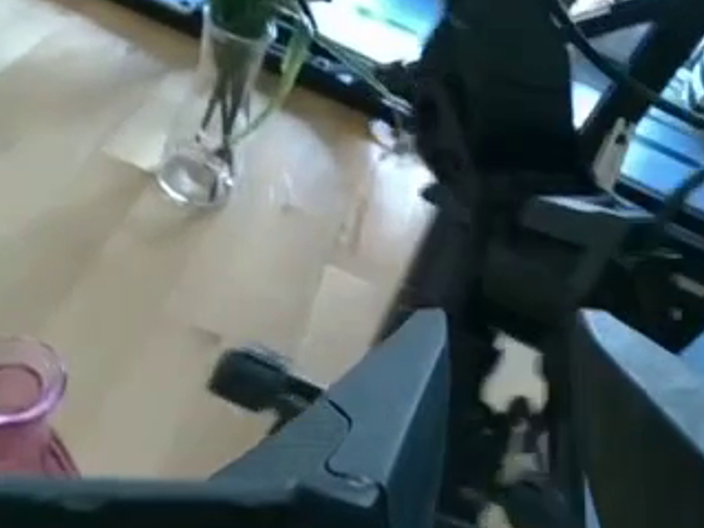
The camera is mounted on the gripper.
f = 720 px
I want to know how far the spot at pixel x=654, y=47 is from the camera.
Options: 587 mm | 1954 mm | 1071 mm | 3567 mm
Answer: 587 mm
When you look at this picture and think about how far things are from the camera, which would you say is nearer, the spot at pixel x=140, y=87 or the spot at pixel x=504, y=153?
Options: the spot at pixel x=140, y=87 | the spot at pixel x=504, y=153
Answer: the spot at pixel x=504, y=153
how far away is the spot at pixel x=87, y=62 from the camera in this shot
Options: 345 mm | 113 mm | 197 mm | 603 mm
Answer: 603 mm
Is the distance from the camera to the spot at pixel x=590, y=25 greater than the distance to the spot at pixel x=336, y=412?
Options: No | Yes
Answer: Yes
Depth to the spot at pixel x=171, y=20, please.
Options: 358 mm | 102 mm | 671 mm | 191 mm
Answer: 671 mm
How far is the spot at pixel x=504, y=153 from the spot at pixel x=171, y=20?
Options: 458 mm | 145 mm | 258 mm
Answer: 458 mm
